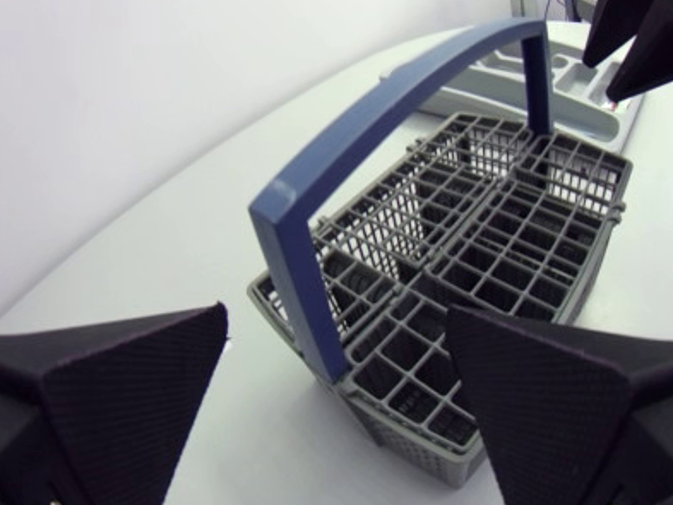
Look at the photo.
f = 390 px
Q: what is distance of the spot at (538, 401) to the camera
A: Estimated at 63mm.
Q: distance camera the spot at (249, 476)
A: Roughly 251mm from the viewpoint.
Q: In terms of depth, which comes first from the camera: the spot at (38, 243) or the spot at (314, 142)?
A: That's the spot at (314, 142).
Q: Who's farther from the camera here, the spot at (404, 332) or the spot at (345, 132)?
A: The spot at (404, 332), by depth.
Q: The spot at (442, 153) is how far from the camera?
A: The spot at (442, 153) sits about 254mm away.
